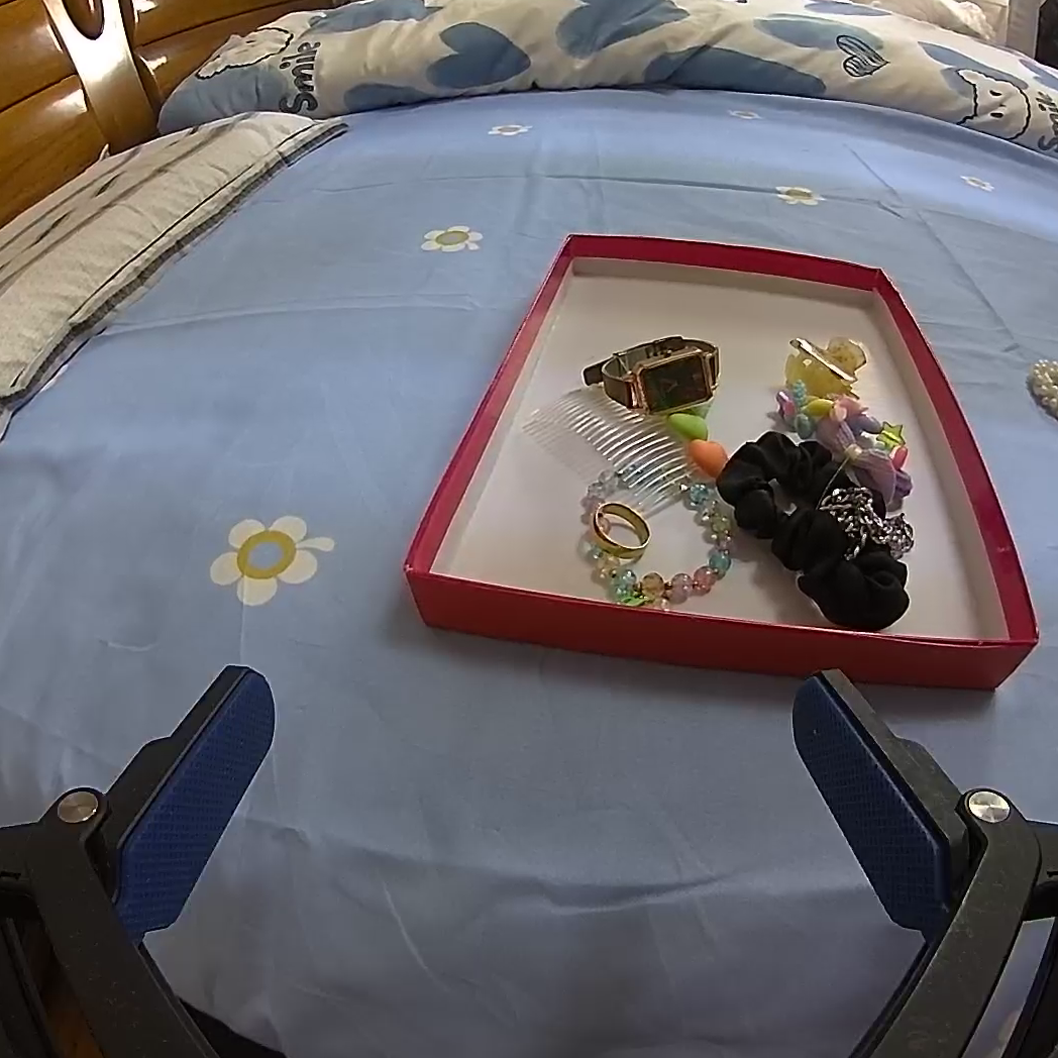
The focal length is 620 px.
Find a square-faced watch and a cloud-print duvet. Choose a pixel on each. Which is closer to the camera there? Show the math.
Square-faced watch: at (665, 376), depth ≈ 24.9 cm
Cloud-print duvet: at (408, 47), depth ≈ 72.7 cm
Compare the depths: 24.9 < 72.7
Closer to the camera: square-faced watch
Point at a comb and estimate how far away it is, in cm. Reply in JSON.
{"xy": [588, 430], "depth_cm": 27.4}
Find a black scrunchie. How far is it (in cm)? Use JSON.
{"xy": [856, 590], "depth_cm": 18.2}
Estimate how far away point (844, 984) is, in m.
0.11
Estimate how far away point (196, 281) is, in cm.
43.6
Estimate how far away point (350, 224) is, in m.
0.48
